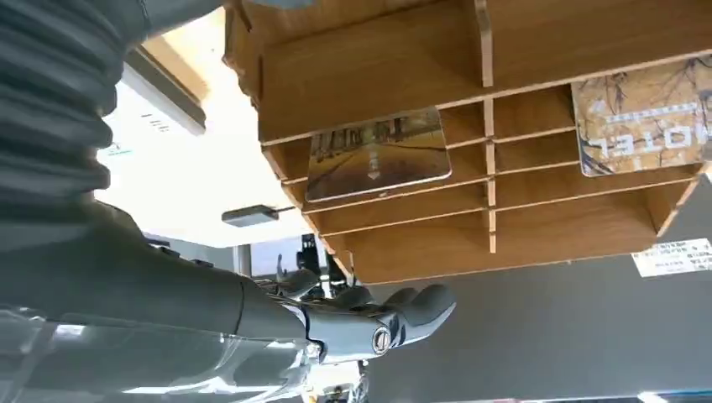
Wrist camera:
For my depth test, please say which of the picture card seen at x=376, y=153 and the box seen at x=520, y=227 is the farther object.
The box.

how long the picture card seen at x=376, y=153 in real life
Use inches.
~2.1 in.

